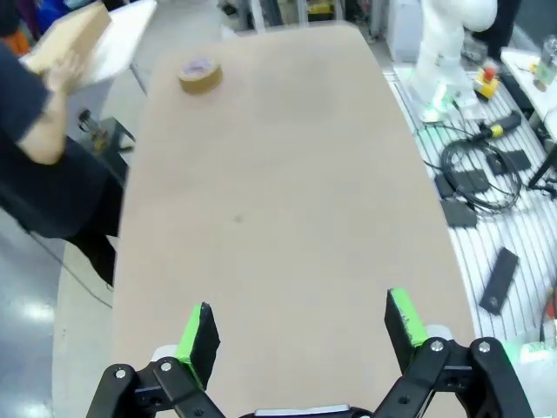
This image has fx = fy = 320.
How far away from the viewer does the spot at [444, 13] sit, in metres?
0.572 m
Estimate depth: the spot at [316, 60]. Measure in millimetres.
719 mm
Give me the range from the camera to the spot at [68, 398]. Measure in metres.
1.163 m
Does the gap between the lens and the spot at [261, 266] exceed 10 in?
Yes
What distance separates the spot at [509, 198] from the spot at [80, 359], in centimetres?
188.0 cm
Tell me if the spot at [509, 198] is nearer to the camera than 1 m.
Yes
